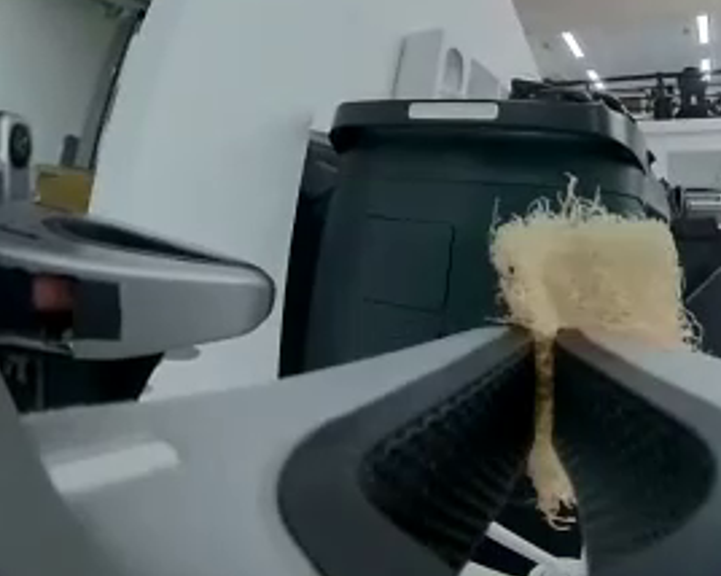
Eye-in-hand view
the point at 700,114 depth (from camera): 360.2cm
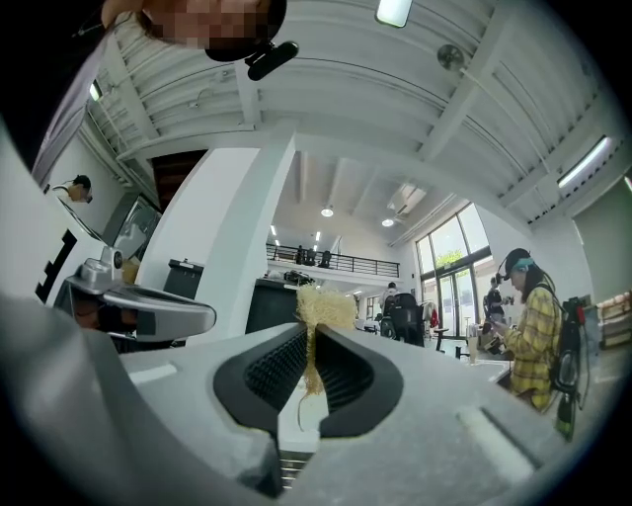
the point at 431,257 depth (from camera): 495.4cm
